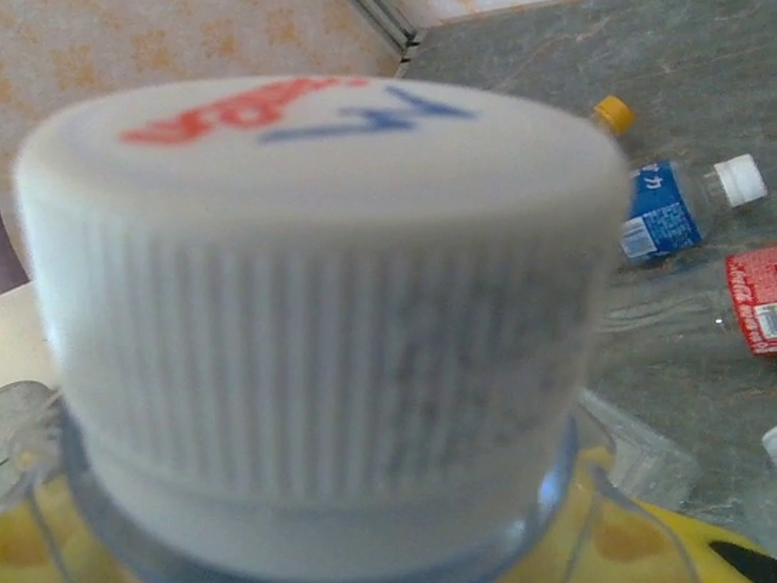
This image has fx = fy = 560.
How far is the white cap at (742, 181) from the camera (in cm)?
35.0
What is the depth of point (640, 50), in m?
0.514
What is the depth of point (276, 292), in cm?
5.4
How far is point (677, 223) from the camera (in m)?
0.369
